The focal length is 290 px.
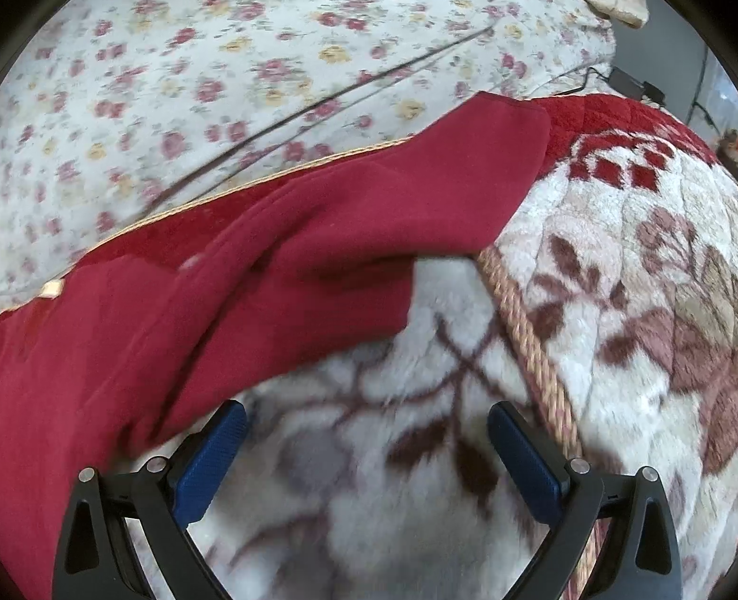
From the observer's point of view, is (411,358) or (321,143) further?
(321,143)

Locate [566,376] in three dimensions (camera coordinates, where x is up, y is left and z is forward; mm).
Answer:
(-32, -87, 103)

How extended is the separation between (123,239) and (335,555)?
317 mm

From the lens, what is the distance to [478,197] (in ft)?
0.517

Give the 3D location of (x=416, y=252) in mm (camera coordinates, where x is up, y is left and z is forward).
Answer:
(24, -24, 146)

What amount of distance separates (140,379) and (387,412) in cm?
9.5

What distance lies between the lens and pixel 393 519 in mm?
79

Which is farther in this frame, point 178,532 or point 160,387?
point 160,387

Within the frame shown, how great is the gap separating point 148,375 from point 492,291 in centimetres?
16.3

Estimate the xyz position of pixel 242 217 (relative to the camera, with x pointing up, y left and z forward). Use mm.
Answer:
(36, 54, 114)

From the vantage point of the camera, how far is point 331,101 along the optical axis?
219 millimetres

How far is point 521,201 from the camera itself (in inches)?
6.43

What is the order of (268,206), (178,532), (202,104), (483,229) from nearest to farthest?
(178,532)
(268,206)
(483,229)
(202,104)

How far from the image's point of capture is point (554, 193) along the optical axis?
0.531ft

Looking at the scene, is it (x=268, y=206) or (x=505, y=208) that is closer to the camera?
(x=268, y=206)

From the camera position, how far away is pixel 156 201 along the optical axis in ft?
0.717

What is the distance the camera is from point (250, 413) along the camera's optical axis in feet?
0.352

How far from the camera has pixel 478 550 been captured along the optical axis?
68mm

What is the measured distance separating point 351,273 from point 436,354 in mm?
53

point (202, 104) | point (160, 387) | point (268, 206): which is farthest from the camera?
point (202, 104)

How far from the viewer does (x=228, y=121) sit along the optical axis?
0.204m

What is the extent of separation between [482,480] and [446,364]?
0.053 m

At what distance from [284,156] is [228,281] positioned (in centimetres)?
18.3
